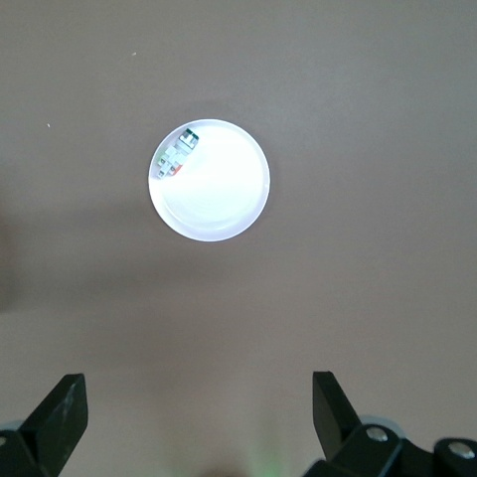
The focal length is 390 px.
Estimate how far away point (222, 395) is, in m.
0.69
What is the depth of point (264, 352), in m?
0.67
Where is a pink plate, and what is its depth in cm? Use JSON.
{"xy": [223, 194], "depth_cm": 60.6}
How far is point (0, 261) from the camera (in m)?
0.62
